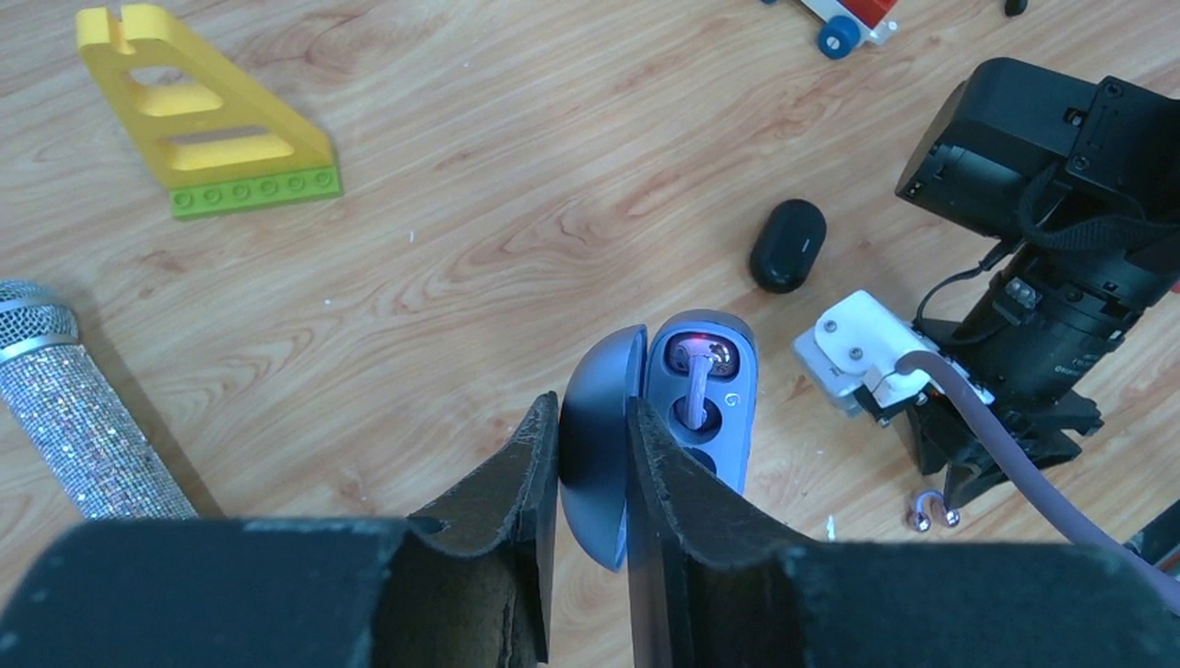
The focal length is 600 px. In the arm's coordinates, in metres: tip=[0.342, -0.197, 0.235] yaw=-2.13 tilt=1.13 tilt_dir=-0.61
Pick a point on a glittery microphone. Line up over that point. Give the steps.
Glittery microphone: at (59, 395)
Going straight down, the gripper lands at: (595, 409)
Gap right in the image ~ -0.255 m
Gap up in the image ~ 0.022 m
Image right, in the arm's axes = (cos(yaw), sin(yaw)) = (cos(-2.13), sin(-2.13)) = (-0.531, -0.848)
Image up, in the arm's axes = (-sin(yaw), cos(yaw)) = (0.848, -0.531)
Move = gap right * image right + gap up * image up = -0.255 * (-0.531, -0.848) + 0.022 * (0.848, -0.531) = (0.154, 0.205) m
Target = tip + move = (0.342, -0.197) + (0.154, 0.205) = (0.496, 0.008) m
Length of the move = sqrt(0.154**2 + 0.205**2) = 0.256 m
Already lined up (within 0.02 m)? 0.256 >= 0.02, so no
